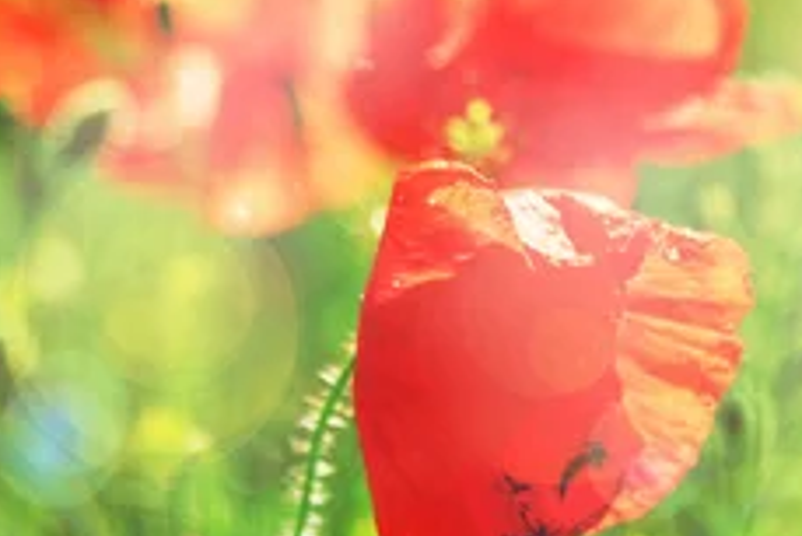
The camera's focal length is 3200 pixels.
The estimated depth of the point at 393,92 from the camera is 483 mm.
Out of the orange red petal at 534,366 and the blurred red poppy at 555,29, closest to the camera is the orange red petal.
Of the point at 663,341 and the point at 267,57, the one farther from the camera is the point at 267,57.
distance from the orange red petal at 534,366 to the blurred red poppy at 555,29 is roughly 93 mm
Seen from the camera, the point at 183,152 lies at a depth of 575 mm.
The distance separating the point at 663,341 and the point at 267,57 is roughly 169 mm.
